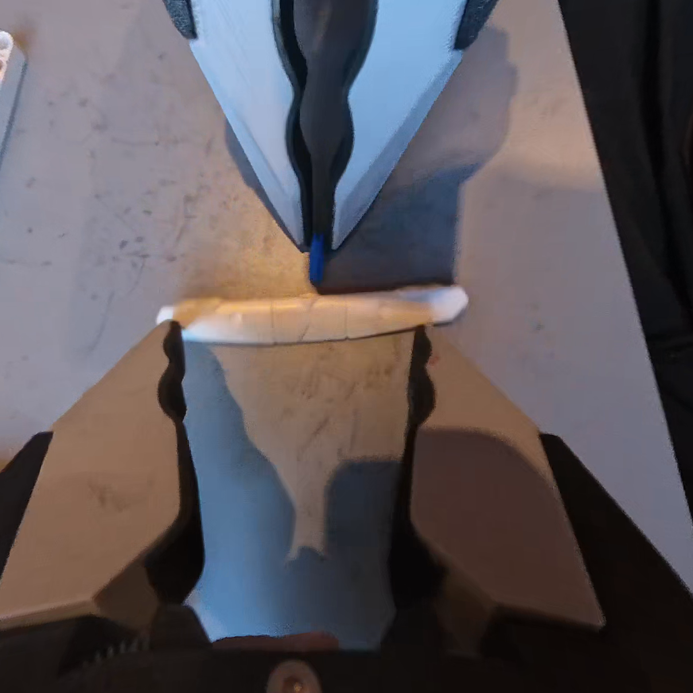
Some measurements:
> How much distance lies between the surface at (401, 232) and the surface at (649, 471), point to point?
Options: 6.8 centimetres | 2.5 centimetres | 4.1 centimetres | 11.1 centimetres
11.1 centimetres
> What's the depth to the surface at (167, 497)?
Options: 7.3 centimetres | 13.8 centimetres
7.3 centimetres
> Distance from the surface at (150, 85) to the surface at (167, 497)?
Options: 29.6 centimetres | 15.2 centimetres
15.2 centimetres
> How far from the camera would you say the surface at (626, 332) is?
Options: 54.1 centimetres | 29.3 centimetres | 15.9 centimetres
15.9 centimetres
